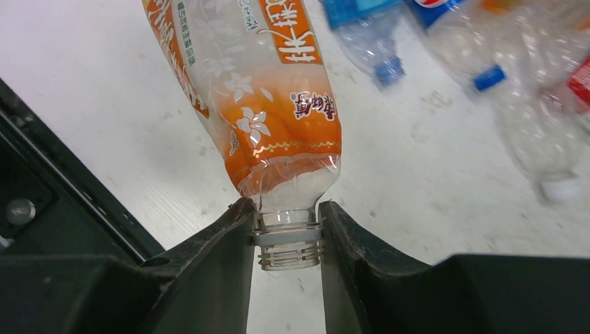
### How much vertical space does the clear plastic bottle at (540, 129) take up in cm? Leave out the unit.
4.1

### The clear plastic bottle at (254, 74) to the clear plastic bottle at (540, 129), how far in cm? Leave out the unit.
37.7

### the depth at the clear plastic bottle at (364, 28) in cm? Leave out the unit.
35.8

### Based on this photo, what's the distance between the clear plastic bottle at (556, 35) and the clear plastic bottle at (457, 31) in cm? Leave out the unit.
9.9

